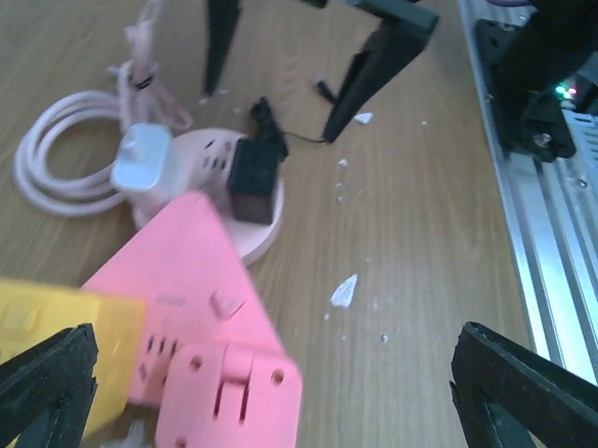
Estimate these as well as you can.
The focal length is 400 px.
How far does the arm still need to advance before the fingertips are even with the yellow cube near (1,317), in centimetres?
Only counting the approach direction, the yellow cube near (1,317) is forward of the fingertip plane by 4.6 cm.
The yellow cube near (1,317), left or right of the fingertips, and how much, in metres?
In the left-right direction, the yellow cube near (1,317) is displaced from the claw by 0.102 m left.
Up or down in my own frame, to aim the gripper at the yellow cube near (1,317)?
In gripper coordinates, pointing straight at the yellow cube near (1,317) requires the gripper to move down.
